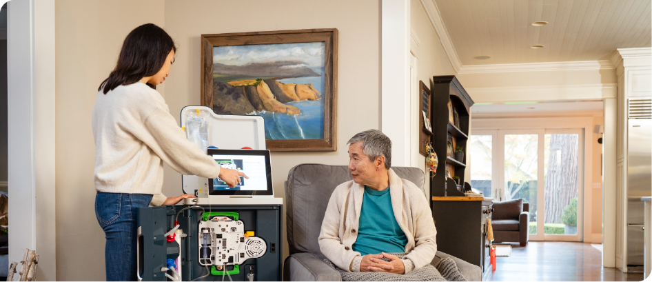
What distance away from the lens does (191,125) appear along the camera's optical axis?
8.64 ft

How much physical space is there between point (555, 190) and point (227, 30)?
8264 millimetres

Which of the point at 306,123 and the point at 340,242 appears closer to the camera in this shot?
the point at 340,242

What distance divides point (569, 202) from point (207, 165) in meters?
9.33

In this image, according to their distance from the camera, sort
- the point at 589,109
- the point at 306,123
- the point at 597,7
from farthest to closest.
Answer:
the point at 589,109 > the point at 597,7 > the point at 306,123

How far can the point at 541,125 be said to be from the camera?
9945mm

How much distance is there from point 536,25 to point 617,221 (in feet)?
9.17

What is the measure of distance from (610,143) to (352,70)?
14.9ft

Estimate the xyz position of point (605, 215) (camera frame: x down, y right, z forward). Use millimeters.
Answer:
(904, 3394, 6457)

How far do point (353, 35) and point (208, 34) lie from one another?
3.02ft

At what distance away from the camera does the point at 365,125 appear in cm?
320

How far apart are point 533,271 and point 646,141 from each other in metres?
2.02

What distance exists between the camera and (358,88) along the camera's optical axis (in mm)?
3199

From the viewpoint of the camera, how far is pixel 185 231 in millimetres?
2203

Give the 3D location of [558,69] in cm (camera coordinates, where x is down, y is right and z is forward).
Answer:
(-92, 298, 681)

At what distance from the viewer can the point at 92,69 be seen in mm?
2750

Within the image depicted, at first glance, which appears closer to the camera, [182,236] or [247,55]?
[182,236]

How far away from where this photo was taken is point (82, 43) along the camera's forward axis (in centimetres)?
268

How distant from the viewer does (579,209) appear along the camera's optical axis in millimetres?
9695

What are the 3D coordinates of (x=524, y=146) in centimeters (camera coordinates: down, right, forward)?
(10, 372, 998)

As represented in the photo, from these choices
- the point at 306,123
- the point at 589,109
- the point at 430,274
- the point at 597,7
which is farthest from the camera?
the point at 589,109

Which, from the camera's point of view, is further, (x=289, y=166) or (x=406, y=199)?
(x=289, y=166)

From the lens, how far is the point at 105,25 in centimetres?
289
